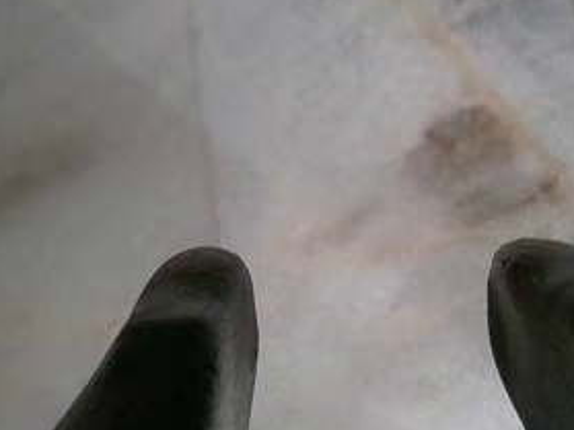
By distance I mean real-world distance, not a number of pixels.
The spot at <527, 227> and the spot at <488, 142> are 7.6 cm apart.
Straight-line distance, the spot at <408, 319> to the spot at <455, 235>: 7.8 cm.
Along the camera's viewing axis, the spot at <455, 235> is 66.9 cm out.
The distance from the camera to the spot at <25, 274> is 66.4 cm.
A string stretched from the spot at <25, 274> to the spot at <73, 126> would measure 12.9 cm.
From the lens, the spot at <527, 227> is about 67.3 cm away.
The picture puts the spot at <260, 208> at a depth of 67.2 cm.
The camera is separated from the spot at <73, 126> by 69.5 cm.
